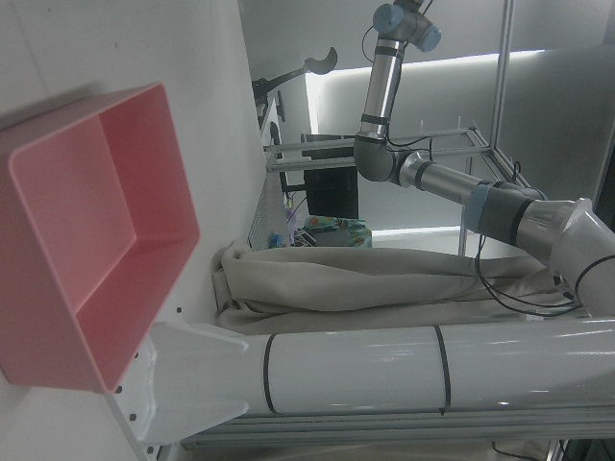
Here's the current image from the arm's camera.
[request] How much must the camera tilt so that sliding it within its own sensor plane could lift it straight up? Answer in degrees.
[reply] 6
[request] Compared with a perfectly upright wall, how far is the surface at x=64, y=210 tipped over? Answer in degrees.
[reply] 89
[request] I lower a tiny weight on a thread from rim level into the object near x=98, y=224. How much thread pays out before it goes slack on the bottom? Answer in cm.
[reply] 9.9
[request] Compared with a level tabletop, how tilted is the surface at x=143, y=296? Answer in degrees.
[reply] 90
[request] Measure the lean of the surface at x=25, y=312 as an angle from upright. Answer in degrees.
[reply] 2
